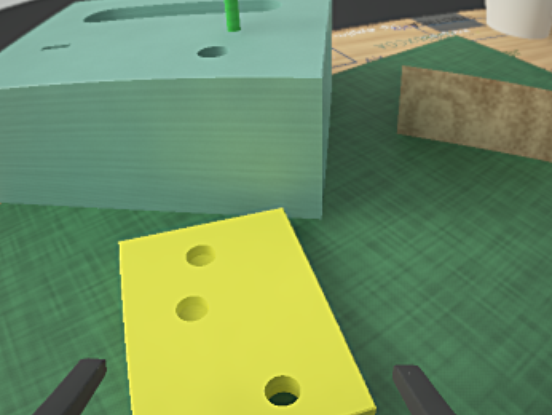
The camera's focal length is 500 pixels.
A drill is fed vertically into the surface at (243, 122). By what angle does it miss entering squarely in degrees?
90
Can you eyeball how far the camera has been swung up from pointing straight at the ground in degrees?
52
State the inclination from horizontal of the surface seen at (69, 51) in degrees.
1
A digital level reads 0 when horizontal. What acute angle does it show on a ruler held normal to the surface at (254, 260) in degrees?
90
